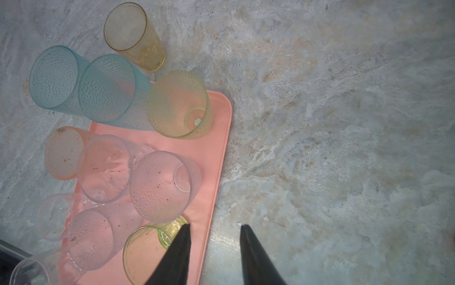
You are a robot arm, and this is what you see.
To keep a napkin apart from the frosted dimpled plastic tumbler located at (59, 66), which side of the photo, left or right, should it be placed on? right
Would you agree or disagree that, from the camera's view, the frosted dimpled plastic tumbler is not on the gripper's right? agree
